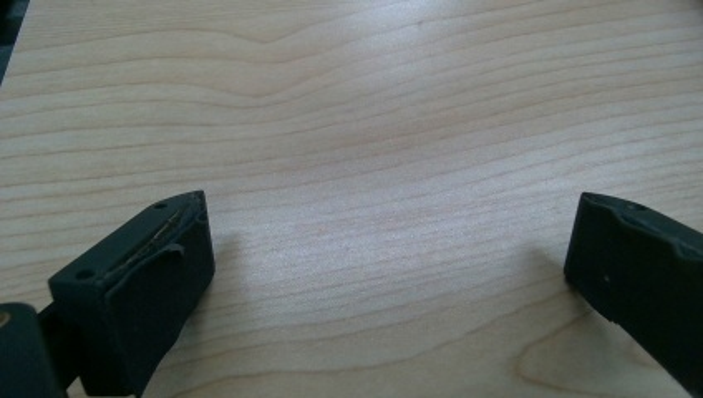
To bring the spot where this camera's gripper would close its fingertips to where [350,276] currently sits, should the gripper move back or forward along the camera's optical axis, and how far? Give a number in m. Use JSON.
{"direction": "back", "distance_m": 0.017}

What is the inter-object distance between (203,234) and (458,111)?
86 millimetres

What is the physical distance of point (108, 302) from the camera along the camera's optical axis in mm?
54

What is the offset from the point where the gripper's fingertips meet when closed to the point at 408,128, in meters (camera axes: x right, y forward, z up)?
(0.009, 0.001, 0.030)

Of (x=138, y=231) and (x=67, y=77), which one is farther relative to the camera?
(x=67, y=77)

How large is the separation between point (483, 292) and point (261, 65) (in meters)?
0.102

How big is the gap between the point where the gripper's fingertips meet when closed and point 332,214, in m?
0.018

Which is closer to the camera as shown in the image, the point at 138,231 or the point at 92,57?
the point at 138,231

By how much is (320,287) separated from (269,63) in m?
0.080

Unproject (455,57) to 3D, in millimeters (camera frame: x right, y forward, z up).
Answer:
(36, 127, 50)

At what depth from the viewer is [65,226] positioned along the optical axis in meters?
0.103

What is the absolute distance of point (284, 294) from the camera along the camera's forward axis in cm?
9.4

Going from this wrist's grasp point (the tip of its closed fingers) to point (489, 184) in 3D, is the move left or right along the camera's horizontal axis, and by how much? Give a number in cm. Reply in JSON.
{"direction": "right", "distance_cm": 3.1}

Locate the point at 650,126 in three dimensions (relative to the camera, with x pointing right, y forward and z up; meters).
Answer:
(0.096, 0.114, 0.023)

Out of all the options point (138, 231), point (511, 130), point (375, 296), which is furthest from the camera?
point (511, 130)

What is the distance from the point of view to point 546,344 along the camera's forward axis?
0.293 ft

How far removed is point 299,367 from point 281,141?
0.065 metres

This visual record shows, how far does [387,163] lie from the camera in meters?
0.110

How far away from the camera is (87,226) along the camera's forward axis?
0.336 feet

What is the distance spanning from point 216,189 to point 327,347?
0.181ft

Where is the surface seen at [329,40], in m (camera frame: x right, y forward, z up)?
(-0.008, 0.130, 0.058)

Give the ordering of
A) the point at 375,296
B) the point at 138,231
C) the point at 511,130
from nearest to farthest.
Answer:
1. the point at 138,231
2. the point at 375,296
3. the point at 511,130

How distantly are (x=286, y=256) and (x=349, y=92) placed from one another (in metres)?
0.059

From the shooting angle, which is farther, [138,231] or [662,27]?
[662,27]

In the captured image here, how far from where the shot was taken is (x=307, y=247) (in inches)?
3.92

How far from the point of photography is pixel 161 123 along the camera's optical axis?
0.116m

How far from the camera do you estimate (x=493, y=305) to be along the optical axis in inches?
3.66
